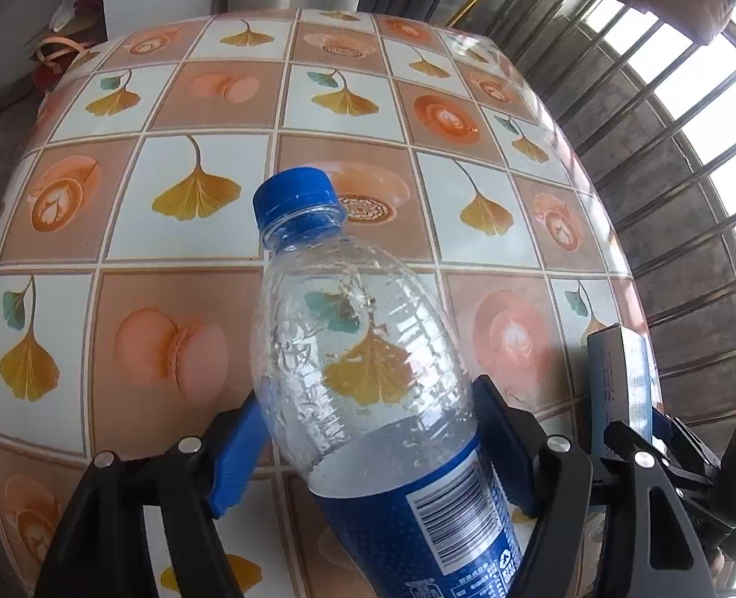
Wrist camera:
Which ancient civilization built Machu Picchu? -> The Inca
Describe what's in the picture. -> A gripper is around a bottle over a table with a checked leaf-and-coffee-cup pattern, with a small box off to the right and metal bars behind it.
does the box @ (618, 385) sit closer to the lens than the spot at (383, 319) does
Answer in JSON. -> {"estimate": false}
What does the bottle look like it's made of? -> It looks like clear plastic.
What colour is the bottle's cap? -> The cap is blue.
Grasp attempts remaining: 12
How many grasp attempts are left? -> There are 12 grasp attempts left.
